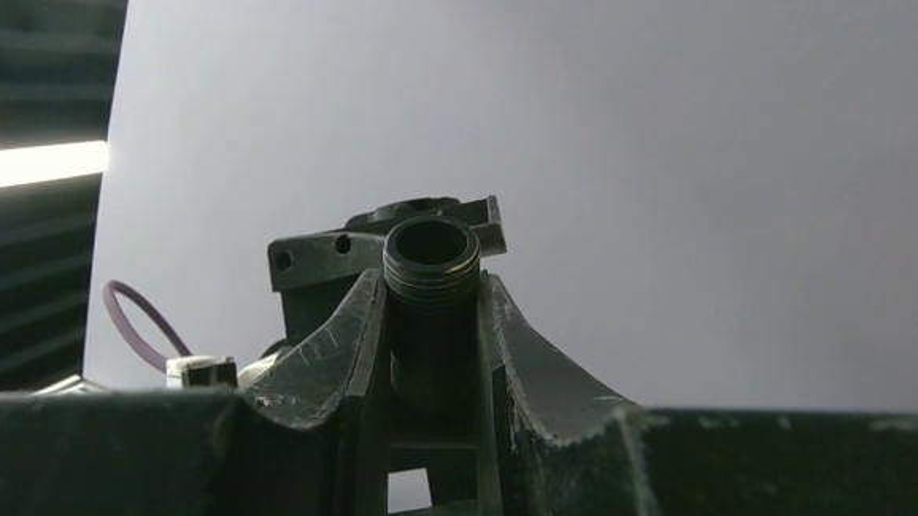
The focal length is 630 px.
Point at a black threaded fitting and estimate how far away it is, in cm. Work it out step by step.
Location: (431, 251)
Edge pixels: (423, 411), (434, 216)
Size in pixels = √((434 − 423)² + (411 − 216)²) = 195 px
Physical size ≈ 4.1 cm
Distance = focal length × physical size ÷ size in pixels = 630 × 4.1 ÷ 195 = 13.2 cm
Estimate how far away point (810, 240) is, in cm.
50.9
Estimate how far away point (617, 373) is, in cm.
58.6
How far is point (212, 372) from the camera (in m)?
0.278
